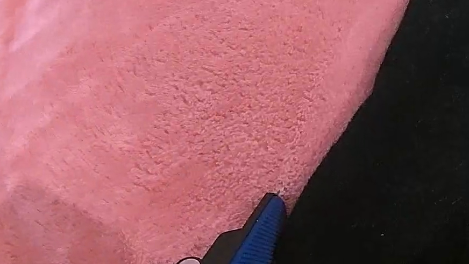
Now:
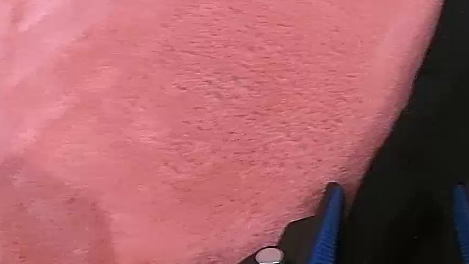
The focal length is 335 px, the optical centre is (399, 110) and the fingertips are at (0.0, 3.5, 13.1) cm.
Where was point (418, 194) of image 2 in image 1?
[378, 194]
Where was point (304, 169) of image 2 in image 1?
[266, 169]
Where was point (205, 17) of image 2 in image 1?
[174, 26]
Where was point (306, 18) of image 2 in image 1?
[269, 20]
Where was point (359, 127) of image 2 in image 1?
[322, 124]
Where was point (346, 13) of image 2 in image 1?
[309, 12]
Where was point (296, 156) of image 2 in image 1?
[258, 155]
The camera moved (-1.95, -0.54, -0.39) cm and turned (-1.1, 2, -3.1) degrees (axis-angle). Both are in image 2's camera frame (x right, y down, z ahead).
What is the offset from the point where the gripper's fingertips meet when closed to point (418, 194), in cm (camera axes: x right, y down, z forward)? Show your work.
Match in image 1: (378, 194)
Lens distortion: small
Without the rotation = (378, 194) rotated by (1.1, -2, 3.1) degrees = (362, 186)
Disparity in x = 362 - 418 = -56 px
Pixels from centre = 362 - 399 = -37 px
Depth = (focal length * move right - pixels from centre * move ahead) / disparity = (335 * (-1.95) - (-37) * (-0.39)) / (-56) = (-653.25 - 14.43) / (-56) = -667.68 / (-56) = 11.9 cm
Right of the camera = (x - centre x) * depth / focal length = (418 - 399) * 11.9 / 335 = 0.7 cm
Down from the camera = (y - centre y) * depth / focal length = (194 - 110) * 11.9 / 335 = 3.0 cm
Offset = (right, down, depth) - fingertips = (0.7, 3.0, 11.9) - (0.0, 3.5, 13.1) = (0.7, -0.5, -1.2) cm
Would the fingertips close on that exact spot? yes
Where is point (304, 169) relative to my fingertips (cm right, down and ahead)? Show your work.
Match in image 1: (266, 169)
Lens distortion: too large to triangulate
Estimated depth ≈ 12.0 cm
Right of the camera ≈ -3.6 cm
Down from the camera ≈ 2.2 cm
Offset = (right, down, depth) - fingertips = (-3.6, 2.2, 12.0) - (0.0, 3.5, 13.1) = (-3.6, -1.3, -1.1) cm
Would the fingertips close on that exact spot? maybe
